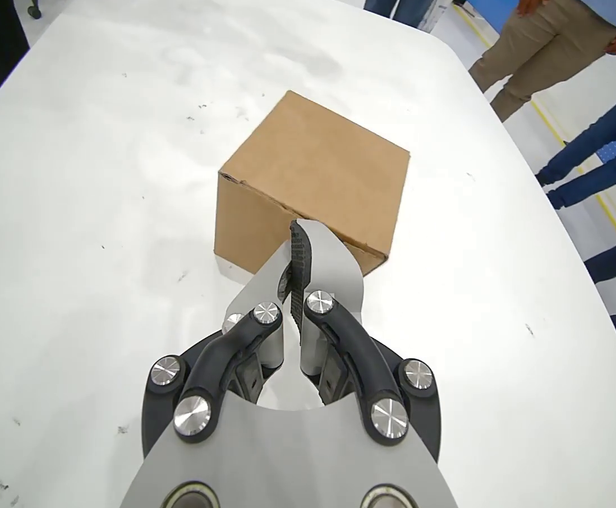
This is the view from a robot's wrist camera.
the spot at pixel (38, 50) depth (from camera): 21.0 cm.
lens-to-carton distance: 13.8 cm.
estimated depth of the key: Can't see any key.
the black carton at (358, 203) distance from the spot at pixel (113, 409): Not in frame.
